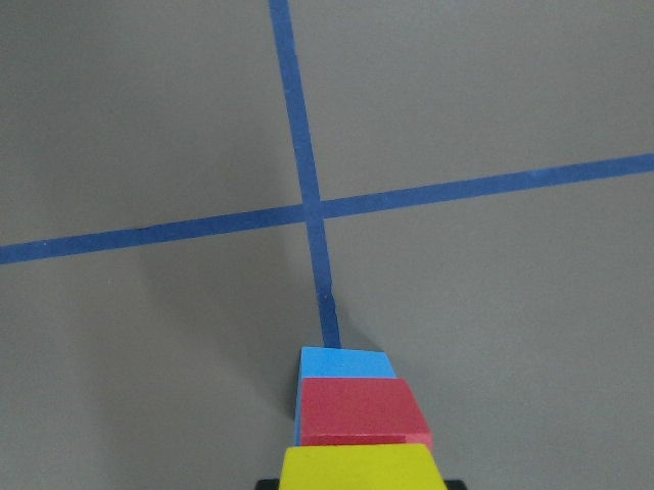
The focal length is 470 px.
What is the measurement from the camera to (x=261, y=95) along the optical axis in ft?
0.835

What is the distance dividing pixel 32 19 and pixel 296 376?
0.787ft

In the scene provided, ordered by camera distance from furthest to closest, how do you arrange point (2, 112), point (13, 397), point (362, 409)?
point (13, 397) → point (2, 112) → point (362, 409)

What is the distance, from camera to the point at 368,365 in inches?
9.96

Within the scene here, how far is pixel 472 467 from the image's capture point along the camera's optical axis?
29.2 centimetres

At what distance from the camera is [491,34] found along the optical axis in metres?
0.254

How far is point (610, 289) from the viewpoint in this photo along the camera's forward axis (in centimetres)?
27.7

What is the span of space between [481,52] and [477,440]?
226mm

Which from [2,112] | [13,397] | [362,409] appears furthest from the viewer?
[13,397]

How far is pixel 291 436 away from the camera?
28.6 centimetres

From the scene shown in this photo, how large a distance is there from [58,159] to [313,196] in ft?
0.457

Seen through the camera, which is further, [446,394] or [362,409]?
[446,394]

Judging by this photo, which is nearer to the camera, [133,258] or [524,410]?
[133,258]

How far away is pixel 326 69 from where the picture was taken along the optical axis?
254mm

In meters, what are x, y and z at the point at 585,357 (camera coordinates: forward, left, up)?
(0.283, -0.154, -0.066)

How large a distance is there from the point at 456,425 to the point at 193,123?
0.233 meters

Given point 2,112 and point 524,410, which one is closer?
point 2,112

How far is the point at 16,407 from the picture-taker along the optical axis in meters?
0.278

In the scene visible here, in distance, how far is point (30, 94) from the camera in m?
0.251

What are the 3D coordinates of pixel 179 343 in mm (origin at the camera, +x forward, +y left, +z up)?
(274, 85, -56)

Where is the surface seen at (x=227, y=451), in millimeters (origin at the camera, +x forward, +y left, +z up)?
(286, 60, -124)

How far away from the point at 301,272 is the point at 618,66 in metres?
0.208

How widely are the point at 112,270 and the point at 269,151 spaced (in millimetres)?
110
